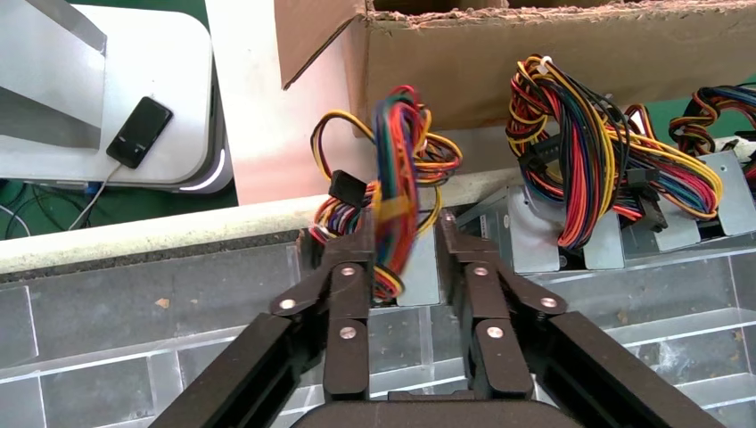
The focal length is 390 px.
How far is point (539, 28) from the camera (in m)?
0.27
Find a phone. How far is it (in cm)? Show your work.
Pixel: (138, 131)
Edges: (119, 161), (159, 103)
Apparent size = sqrt((159 - 119)^2 + (161 - 103)^2) = 70 px
True size: about 16.5 cm
Depth = focal length * true size / apparent size = 390 * 16.5 / 70 = 91.9 cm
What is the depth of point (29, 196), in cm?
105.4
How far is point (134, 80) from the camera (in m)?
0.91
